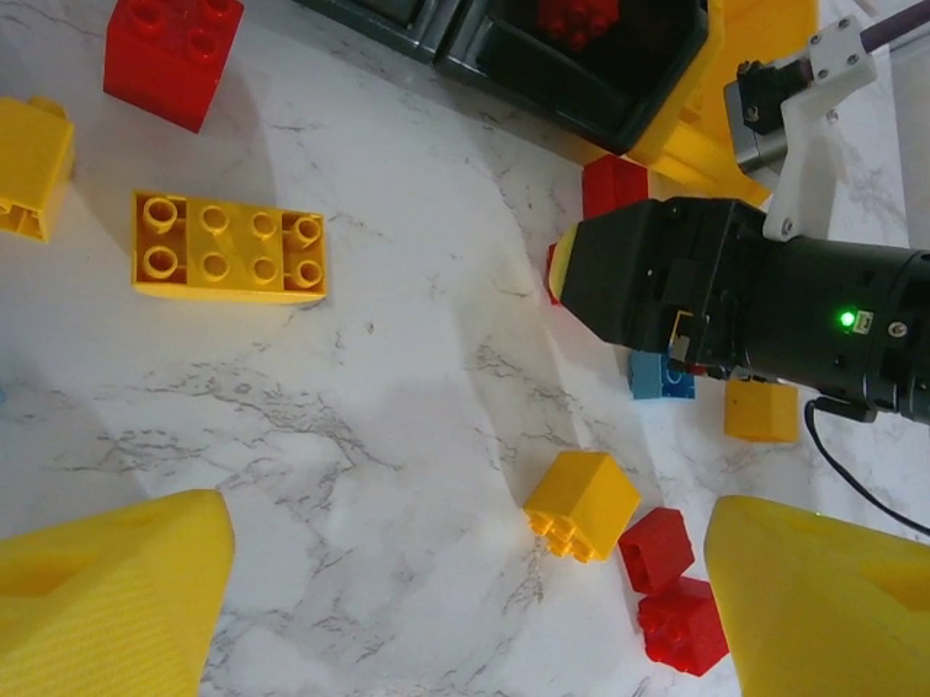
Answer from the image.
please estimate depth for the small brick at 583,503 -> The small brick at 583,503 sits about 25.2 cm away.
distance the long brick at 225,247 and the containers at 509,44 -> 15.0 cm or so.
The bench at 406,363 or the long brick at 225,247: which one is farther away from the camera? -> The bench is further.
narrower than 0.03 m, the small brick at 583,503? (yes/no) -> No.
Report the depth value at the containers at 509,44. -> Its depth is about 24.6 cm.
